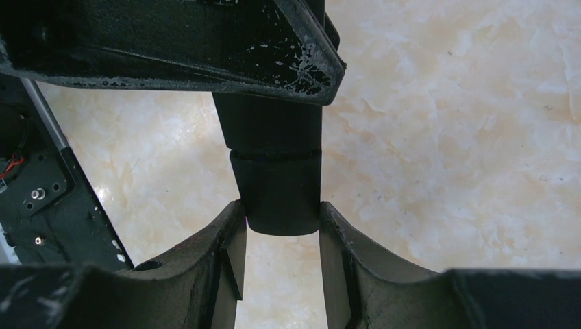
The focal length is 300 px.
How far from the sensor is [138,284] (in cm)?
4.2

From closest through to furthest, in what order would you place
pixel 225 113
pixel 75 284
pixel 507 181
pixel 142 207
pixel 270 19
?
pixel 75 284 < pixel 270 19 < pixel 225 113 < pixel 507 181 < pixel 142 207

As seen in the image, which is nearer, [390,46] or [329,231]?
[329,231]

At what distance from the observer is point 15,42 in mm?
65

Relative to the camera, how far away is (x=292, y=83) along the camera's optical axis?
79 mm

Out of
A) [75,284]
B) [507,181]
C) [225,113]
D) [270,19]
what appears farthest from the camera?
[507,181]

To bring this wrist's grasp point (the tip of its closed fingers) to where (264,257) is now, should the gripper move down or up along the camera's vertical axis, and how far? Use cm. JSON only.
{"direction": "down", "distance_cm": 7.3}

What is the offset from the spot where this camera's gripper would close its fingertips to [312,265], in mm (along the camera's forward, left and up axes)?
(148, -26, -79)

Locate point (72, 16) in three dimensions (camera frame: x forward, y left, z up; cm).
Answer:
(6.8, 5.1, 3.5)

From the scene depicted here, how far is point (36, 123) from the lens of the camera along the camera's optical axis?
0.34m

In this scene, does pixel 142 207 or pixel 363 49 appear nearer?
pixel 363 49

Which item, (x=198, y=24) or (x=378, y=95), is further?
(x=378, y=95)

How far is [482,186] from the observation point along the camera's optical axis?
0.28m

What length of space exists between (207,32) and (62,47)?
0.117ft

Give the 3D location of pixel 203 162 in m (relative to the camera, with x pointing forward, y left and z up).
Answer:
(0.319, 0.094, 0.005)

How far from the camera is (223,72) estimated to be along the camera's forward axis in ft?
0.25

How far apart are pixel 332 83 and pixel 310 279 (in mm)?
255

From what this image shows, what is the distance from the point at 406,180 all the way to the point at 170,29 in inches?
10.33

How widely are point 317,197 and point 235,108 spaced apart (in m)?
0.06

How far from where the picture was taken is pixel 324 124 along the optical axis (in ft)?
0.99

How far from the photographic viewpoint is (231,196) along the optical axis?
12.31 inches

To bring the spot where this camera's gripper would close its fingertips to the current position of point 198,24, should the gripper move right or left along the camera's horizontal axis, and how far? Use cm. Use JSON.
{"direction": "left", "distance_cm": 1.8}

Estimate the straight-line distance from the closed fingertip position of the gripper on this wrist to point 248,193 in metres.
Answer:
0.02

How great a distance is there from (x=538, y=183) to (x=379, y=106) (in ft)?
0.52

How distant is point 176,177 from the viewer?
323 millimetres

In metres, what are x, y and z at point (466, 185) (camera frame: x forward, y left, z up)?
(0.278, -0.166, -0.018)
